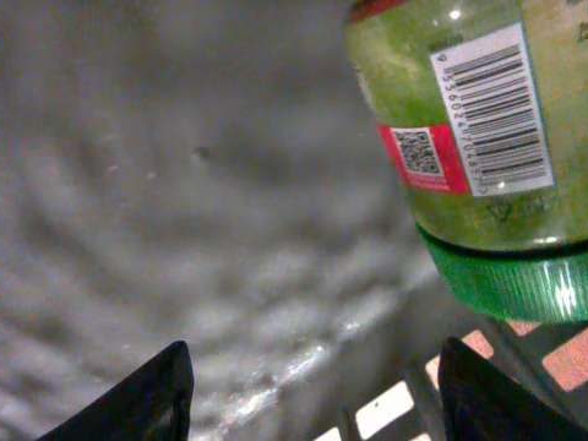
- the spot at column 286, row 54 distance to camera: 4.5 inches.
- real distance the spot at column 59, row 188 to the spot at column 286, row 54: 3.3 inches.
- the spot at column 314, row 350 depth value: 6.5 inches.
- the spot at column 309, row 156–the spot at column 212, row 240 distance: 1.8 inches.
